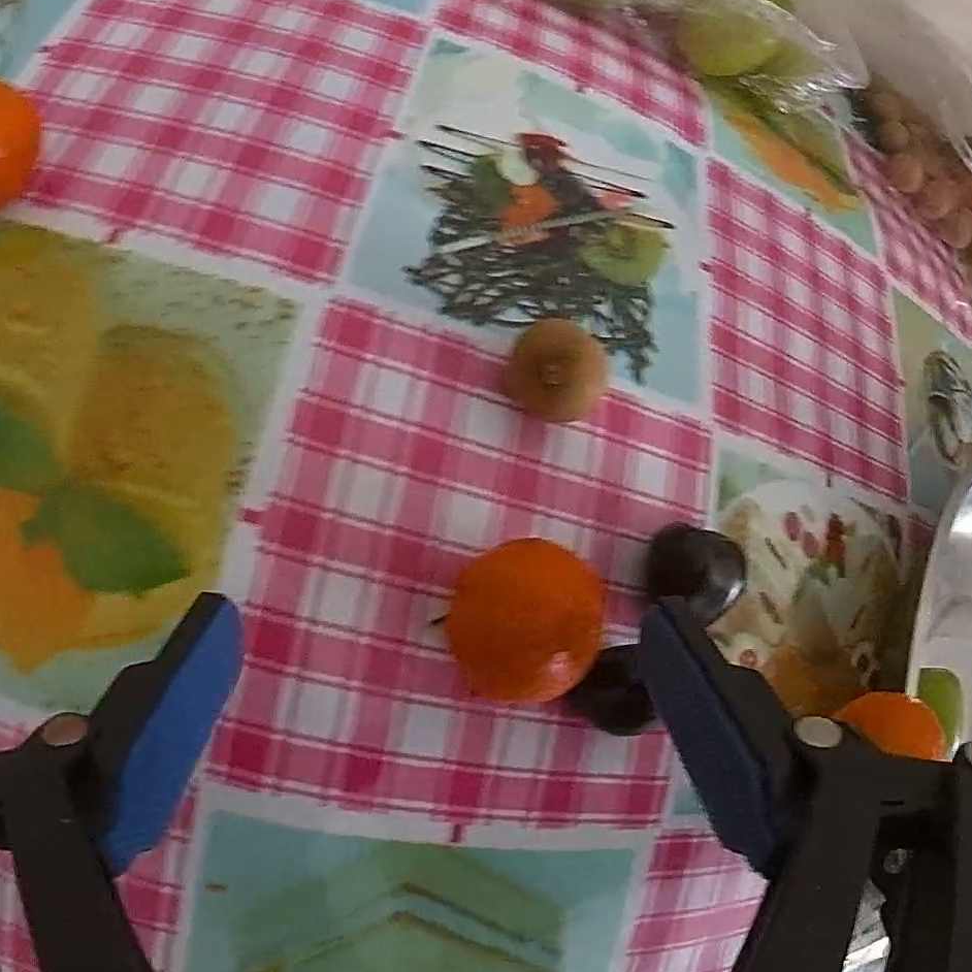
Operator: Toward the dark heart-shaped plum in the image: is the brown kiwi moved up or down?
Robot: Down.
Operator: is the brown kiwi less than 4 centimeters across
Robot: Yep.
